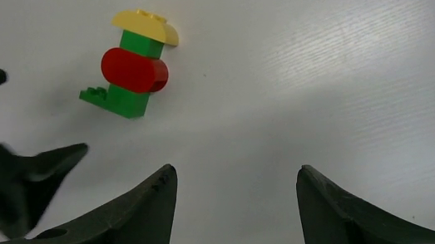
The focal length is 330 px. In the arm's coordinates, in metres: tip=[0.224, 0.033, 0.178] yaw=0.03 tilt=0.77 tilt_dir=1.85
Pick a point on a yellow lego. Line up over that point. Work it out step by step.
Yellow lego: at (146, 25)
Where the gripper would land: (281, 125)
Error right in the image ≈ -0.125 m
Error up in the image ≈ 0.100 m
Image right, in the arm's axes = (cos(yaw), sin(yaw)) = (cos(0.03), sin(0.03)) = (1.000, 0.030)
Image up, in the arm's axes = (-sin(yaw), cos(yaw)) = (-0.030, 1.000)
Move = error right × image right + error up × image up = -0.125 × (1.000, 0.030) + 0.100 × (-0.030, 1.000) = (-0.128, 0.096) m
Target = tip + move = (0.224, 0.033) + (-0.128, 0.096) = (0.096, 0.129) m
Distance to move = √((-0.128)² + 0.096²) = 0.160 m
Lined up already (within 0.02 m)? 0.160 ≥ 0.02, so no
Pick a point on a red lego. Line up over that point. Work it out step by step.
Red lego: at (134, 70)
Where the gripper would land: (281, 125)
Error right in the image ≈ -0.139 m
Error up in the image ≈ 0.056 m
Image right, in the arm's axes = (cos(yaw), sin(yaw)) = (cos(0.03), sin(0.03)) = (1.000, 0.030)
Image up, in the arm's axes = (-sin(yaw), cos(yaw)) = (-0.030, 1.000)
Move = error right × image right + error up × image up = -0.139 × (1.000, 0.030) + 0.056 × (-0.030, 1.000) = (-0.141, 0.052) m
Target = tip + move = (0.224, 0.033) + (-0.141, 0.052) = (0.083, 0.085) m
Distance to move = √((-0.141)² + 0.052²) = 0.150 m
Lined up already (within 0.02 m)? 0.150 ≥ 0.02, so no
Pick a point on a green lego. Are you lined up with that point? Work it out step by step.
Green lego: at (116, 100)
Where the gripper would land: (281, 125)
Error right in the image ≈ -0.162 m
Error up in the image ≈ 0.028 m
Image right, in the arm's axes = (cos(yaw), sin(yaw)) = (cos(0.03), sin(0.03)) = (1.000, 0.030)
Image up, in the arm's axes = (-sin(yaw), cos(yaw)) = (-0.030, 1.000)
Move = error right × image right + error up × image up = -0.162 × (1.000, 0.030) + 0.028 × (-0.030, 1.000) = (-0.163, 0.023) m
Target = tip + move = (0.224, 0.033) + (-0.163, 0.023) = (0.061, 0.056) m
Distance to move = √((-0.163)² + 0.023²) = 0.165 m
Lined up (within 0.02 m)? 0.165 ≥ 0.02, so no
